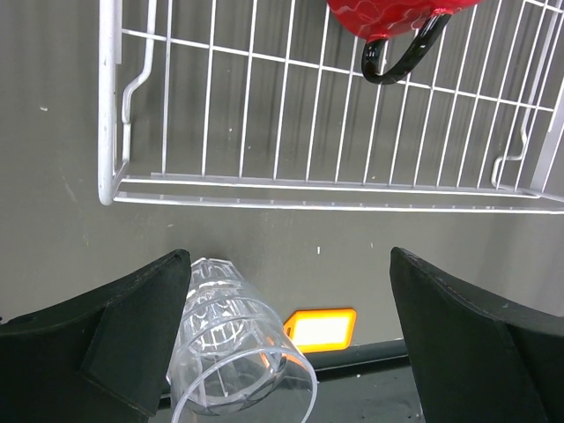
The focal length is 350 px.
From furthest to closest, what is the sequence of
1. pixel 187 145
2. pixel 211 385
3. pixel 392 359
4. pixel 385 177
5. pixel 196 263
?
pixel 392 359, pixel 385 177, pixel 196 263, pixel 187 145, pixel 211 385

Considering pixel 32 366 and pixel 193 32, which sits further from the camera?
pixel 193 32

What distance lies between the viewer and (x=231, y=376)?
0.819ft

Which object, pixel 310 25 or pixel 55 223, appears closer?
pixel 55 223

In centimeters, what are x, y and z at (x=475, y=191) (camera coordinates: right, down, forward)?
(20.2, -2.2, 36.5)

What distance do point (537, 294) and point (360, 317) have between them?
11.63 inches

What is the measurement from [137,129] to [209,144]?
5.5 cm

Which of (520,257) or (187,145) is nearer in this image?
(187,145)

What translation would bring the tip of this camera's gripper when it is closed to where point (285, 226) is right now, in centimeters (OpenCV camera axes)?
(-0.2, -0.5, 17.3)

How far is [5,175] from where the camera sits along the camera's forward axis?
0.780 ft

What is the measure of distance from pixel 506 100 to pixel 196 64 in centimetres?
33.0

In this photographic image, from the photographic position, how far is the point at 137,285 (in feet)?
0.334

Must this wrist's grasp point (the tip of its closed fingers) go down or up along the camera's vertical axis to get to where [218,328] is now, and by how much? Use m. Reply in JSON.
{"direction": "down", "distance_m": 0.050}

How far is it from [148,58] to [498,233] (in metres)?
0.427

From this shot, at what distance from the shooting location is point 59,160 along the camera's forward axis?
0.807 ft

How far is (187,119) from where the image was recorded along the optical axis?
0.268 meters

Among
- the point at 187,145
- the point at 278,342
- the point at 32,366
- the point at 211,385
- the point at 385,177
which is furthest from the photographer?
the point at 385,177

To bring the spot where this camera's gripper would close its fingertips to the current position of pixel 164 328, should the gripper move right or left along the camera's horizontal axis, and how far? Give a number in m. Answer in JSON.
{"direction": "left", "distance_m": 0.044}

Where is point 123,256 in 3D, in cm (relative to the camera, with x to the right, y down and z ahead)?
(-13.3, 3.6, 27.9)

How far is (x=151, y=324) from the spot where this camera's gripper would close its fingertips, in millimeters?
62

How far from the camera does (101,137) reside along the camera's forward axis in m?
0.129

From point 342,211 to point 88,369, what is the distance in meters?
0.283

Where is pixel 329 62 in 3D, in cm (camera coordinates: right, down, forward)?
(3.7, -12.9, 29.5)

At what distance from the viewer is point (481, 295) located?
91 millimetres

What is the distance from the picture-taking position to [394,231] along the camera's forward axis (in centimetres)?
36.8

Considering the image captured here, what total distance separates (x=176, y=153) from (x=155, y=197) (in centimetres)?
10.8

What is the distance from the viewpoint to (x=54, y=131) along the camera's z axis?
0.787ft
